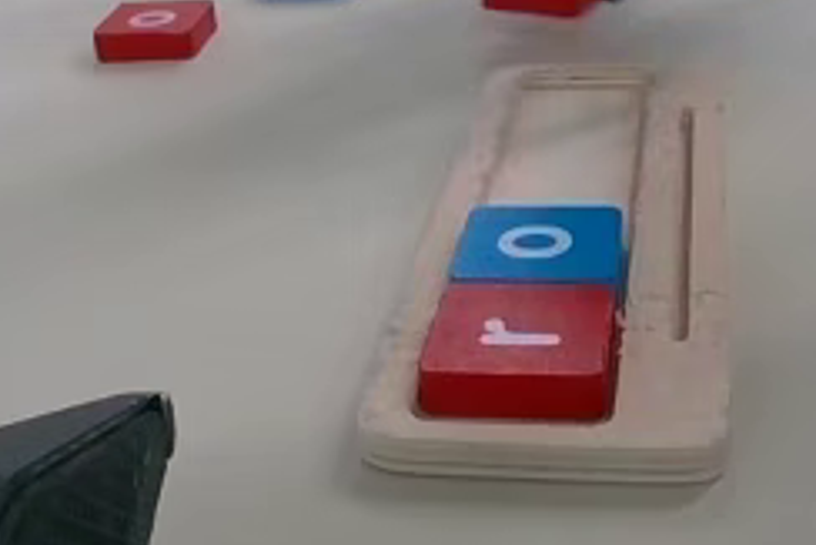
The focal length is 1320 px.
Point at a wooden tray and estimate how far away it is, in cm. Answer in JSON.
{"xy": [630, 138], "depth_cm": 30.2}
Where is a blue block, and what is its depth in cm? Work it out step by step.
Location: (510, 242)
Endpoints: (464, 240), (624, 246)
Span in the image = √((624 - 464)² + (246 - 240)²) = 160 px
True span ≈ 3.0 cm
Depth = focal length · true span / span in the image = 1320 · 3.0 / 160 = 24.8 cm
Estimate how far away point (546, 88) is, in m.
0.33
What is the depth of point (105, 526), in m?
0.09
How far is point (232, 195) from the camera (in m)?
0.30
